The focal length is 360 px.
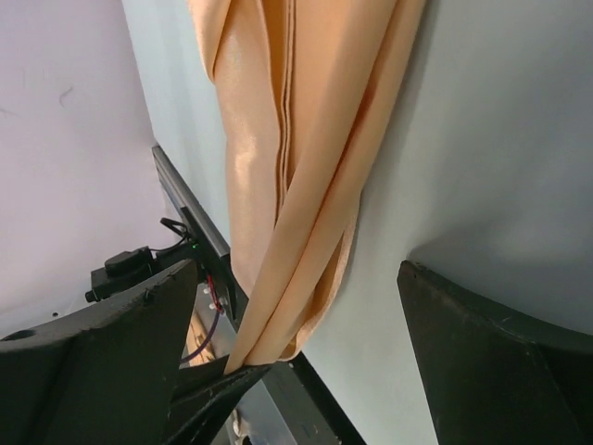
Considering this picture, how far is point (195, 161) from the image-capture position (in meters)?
0.43

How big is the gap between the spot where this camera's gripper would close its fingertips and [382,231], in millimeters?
42

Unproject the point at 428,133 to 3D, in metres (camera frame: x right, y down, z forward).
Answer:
(0.045, -0.029, 0.125)

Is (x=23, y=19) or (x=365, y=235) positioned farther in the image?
(x=23, y=19)

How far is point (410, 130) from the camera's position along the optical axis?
131 millimetres

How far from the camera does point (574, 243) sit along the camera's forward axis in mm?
95

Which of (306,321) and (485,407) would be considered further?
(306,321)

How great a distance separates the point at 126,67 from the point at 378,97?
616mm

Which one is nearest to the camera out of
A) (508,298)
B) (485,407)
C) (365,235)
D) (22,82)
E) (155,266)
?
(485,407)

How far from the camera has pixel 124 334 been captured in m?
0.09

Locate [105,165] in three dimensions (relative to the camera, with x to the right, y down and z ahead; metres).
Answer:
(-0.361, -0.095, 0.672)

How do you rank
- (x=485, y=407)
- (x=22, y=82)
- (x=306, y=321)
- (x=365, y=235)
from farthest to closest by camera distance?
(x=22, y=82) → (x=306, y=321) → (x=365, y=235) → (x=485, y=407)

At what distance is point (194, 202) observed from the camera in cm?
53.8

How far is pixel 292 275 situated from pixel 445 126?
3.50 inches

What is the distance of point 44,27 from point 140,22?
0.17 meters

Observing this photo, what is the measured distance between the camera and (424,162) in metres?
0.13

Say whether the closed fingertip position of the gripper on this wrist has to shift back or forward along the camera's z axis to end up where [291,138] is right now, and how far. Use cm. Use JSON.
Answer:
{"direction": "forward", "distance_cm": 4.4}

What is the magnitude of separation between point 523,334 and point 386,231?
0.293ft

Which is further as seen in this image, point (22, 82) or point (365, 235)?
point (22, 82)

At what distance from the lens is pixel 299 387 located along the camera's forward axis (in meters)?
0.33

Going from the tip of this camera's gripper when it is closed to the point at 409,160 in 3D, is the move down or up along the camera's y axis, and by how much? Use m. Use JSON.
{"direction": "up", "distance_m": 0.038}

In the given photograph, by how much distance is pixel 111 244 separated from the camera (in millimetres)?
761

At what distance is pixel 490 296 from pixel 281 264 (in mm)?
82

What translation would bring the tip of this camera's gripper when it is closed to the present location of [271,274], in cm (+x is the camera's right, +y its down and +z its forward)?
(-1.1, 0.9, 1.4)

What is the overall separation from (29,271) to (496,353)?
2.764 ft

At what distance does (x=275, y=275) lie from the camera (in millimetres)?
163

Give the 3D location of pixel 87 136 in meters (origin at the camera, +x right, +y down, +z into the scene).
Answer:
(-0.370, -0.139, 0.632)
